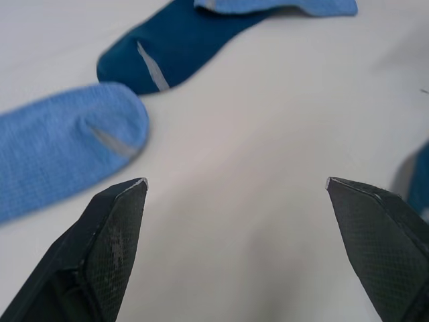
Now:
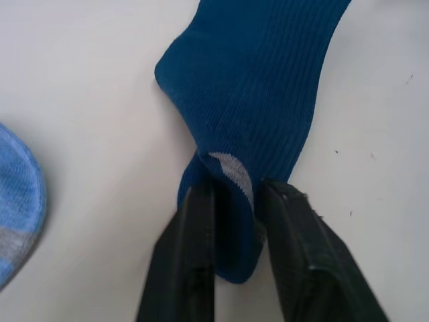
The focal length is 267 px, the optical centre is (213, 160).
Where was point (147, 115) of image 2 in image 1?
[207, 95]
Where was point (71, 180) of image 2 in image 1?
[157, 120]
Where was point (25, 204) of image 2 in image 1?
[133, 125]
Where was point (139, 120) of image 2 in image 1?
[202, 96]
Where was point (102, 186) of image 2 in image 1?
[174, 126]
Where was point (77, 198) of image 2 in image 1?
[159, 129]
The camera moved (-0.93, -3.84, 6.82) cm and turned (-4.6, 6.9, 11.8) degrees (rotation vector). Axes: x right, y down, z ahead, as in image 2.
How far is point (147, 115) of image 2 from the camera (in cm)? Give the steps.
In image 1: (207, 95)
Lens distortion: small
Corrected for the turn = (207, 95) rotated by (4.6, -6.9, -11.8) degrees = (158, 77)
Parallax in y = 77 - 115 = -38 px
Pixels from centre = 77 - 160 = -83 px
Depth = (focal length * move down - pixels from centre * move ahead) / parallax = (267 * (-3.84) - (-83) * 6.82) / (-38) = (-1025.28 - (-566.06)) / (-38) = -459.22 / (-38) = 12.1 cm
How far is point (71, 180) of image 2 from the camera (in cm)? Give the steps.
In image 1: (157, 120)
Lens distortion: small
Corrected for the turn = (157, 120) rotated by (4.6, -6.9, -11.8) degrees = (112, 112)
Parallax in y = 112 - 180 = -68 px
Pixels from centre = 112 - 160 = -48 px
Depth = (focal length * move down - pixels from centre * move ahead) / parallax = (267 * (-3.84) - (-48) * 6.82) / (-68) = (-1025.28 - (-327.36)) / (-68) = -697.92 / (-68) = 10.3 cm
